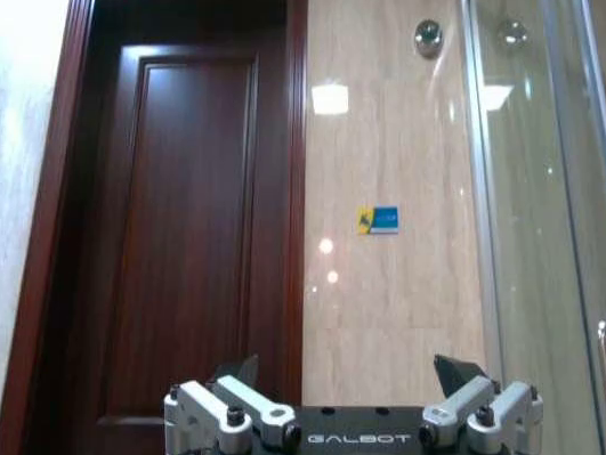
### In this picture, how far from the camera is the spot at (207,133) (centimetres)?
Depth: 130.1 cm.

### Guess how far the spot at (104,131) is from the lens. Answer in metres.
Estimated at 1.336 m.

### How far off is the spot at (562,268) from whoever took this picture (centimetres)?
It's 65.8 cm away.

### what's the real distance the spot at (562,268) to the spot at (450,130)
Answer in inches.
About 20.7 in.

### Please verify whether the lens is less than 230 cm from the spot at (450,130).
Yes.

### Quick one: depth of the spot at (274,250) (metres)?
Somewhere near 1.171 m.

